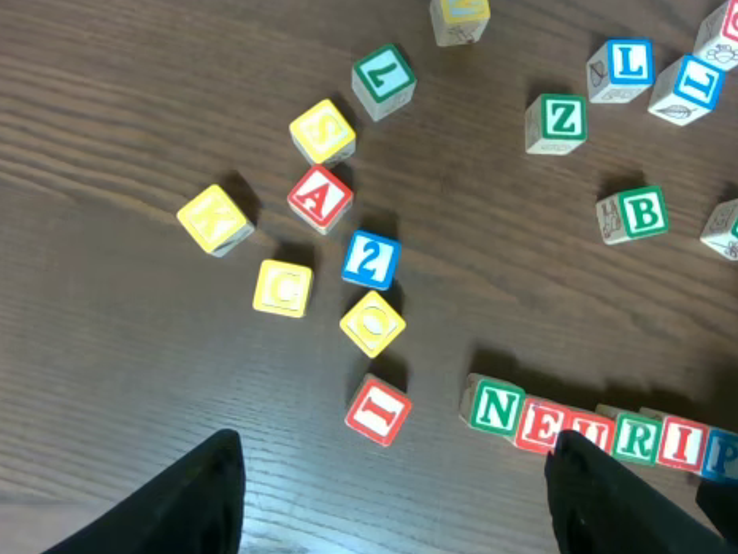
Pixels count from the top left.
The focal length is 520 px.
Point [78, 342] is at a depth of 32.8 cm.
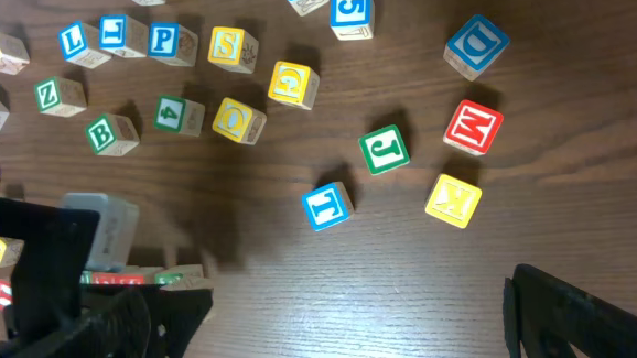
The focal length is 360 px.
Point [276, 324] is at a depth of 32.2 cm.
